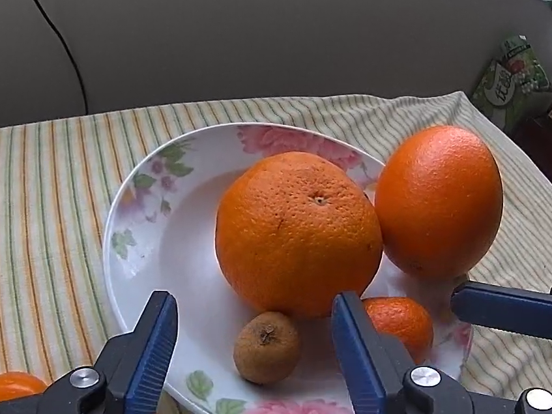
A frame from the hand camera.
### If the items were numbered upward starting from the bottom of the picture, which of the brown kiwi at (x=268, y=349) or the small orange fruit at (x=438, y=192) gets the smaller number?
the brown kiwi

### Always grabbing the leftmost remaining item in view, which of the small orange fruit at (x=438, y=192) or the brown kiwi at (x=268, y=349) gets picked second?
the small orange fruit

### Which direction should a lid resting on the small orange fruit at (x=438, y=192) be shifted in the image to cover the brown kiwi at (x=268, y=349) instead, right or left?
left

